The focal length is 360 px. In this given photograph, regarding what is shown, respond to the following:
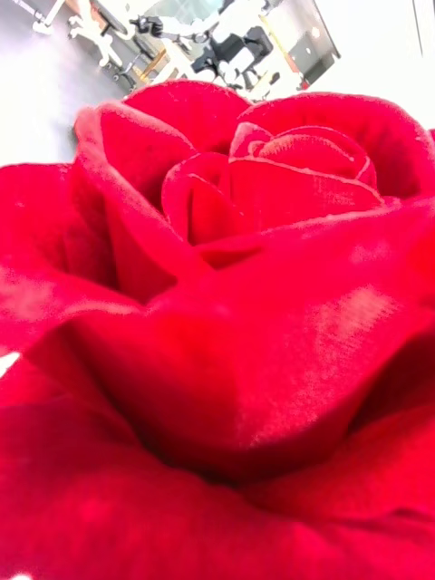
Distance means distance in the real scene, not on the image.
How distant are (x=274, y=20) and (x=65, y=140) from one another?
4727 millimetres

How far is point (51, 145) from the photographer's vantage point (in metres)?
2.335

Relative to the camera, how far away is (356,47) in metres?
4.899

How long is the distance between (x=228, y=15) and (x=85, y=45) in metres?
2.570

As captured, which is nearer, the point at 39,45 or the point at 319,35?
the point at 39,45

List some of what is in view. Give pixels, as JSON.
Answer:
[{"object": "red bloom", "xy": [235, 299]}]

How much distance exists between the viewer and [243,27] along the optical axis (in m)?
2.207

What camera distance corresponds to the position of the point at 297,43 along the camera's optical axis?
5.413m

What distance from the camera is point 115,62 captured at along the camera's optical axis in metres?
4.317

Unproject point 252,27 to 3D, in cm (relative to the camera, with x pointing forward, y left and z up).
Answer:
(219.5, -23.0, 164.2)

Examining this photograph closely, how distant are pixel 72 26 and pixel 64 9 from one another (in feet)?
1.126

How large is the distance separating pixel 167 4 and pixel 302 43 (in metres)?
2.076

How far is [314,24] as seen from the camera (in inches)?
205.80

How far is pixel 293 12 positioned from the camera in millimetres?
5295

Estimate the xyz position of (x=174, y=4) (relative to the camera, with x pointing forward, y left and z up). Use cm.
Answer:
(482.4, 56.4, 393.6)

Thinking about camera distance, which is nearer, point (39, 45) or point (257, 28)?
point (257, 28)

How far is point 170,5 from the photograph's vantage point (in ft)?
15.792

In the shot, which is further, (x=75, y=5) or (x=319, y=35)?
(x=319, y=35)
